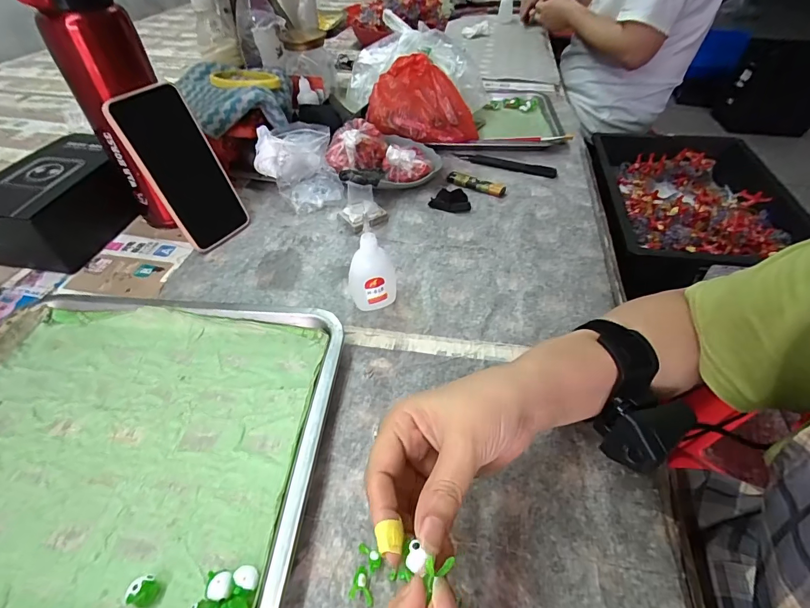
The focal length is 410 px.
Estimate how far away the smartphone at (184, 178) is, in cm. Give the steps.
Opposite edges: (132, 91), (223, 243)
Actual span parallel to the image plane ≈ 19.3 cm
Span in pixels = sqrt((223 - 132)^2 + (243 - 91)^2) = 177 px
Distance = focal length * actual span / span in pixels = 410 * 19.3 / 177 = 44.7 cm
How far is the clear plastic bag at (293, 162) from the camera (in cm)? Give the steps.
Opposite edges: (256, 171), (334, 171)
Actual span parallel to the image plane ≈ 10.2 cm
Span in pixels = 334 - 256 = 78 px
Distance = focal length * actual span / span in pixels = 410 * 10.2 / 78 = 53.6 cm
